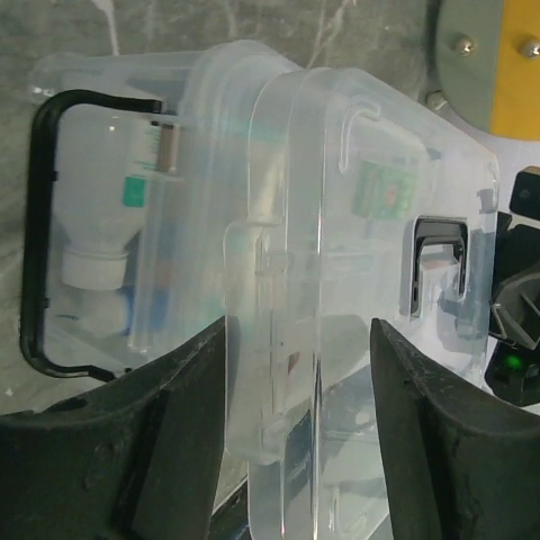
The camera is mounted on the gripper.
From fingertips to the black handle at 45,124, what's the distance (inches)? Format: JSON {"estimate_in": 4.7}
